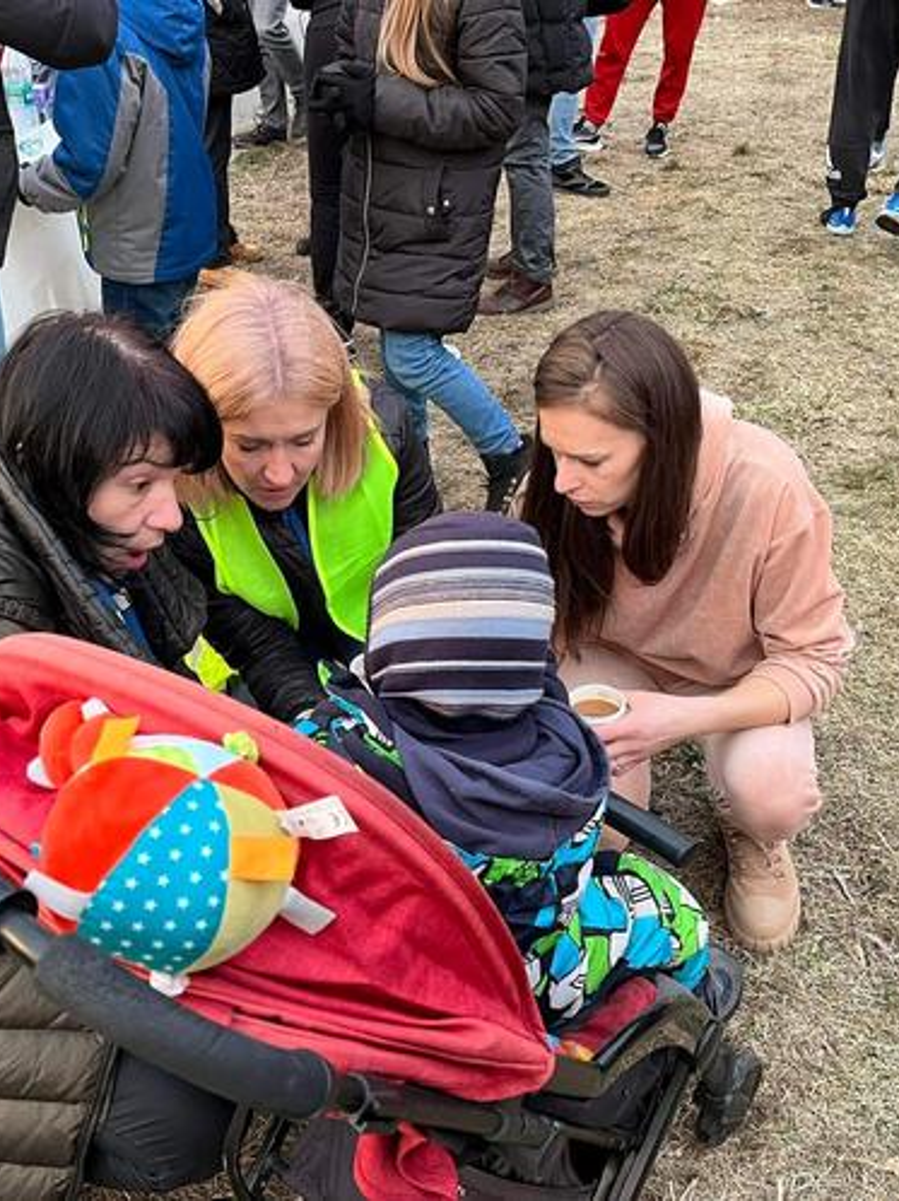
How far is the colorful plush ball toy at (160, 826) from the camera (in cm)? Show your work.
Edges: (38, 914), (328, 914)
Physical size: about 22.9 cm
Size in the image = 328 - 38 = 290 px
Focal length: about 1240 px
Depth = focal length * physical size / size in the image = 1240 * 22.9 / 290 = 97.9 cm
